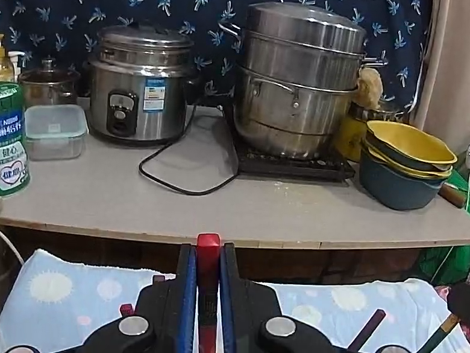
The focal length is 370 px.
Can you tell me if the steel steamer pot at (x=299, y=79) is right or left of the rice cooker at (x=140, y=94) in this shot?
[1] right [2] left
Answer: 1
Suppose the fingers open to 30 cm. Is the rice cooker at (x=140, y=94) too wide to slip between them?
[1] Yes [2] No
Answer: 2
